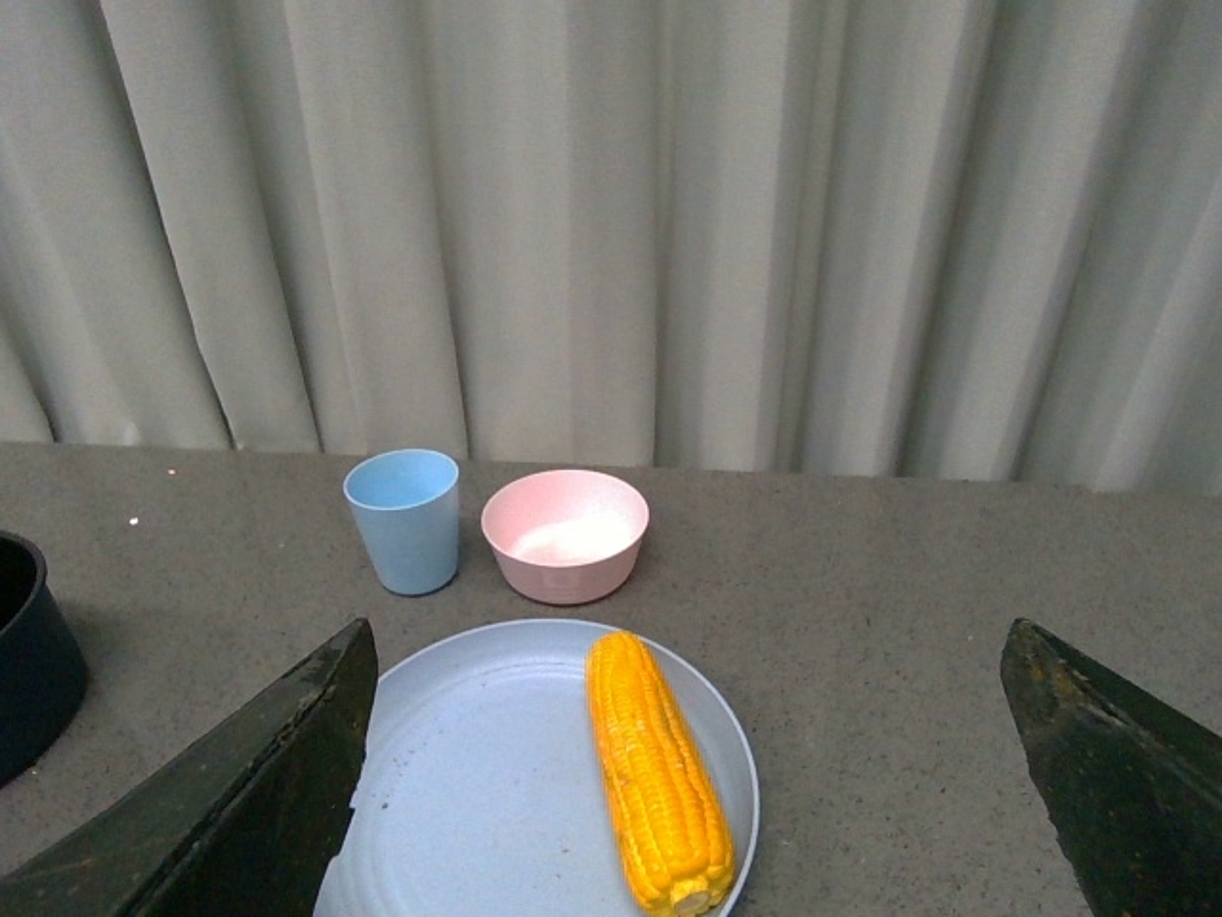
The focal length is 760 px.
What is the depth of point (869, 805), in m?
0.392
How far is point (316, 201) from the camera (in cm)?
60.1
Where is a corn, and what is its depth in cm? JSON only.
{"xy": [669, 820], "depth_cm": 33.1}
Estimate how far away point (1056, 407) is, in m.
0.668
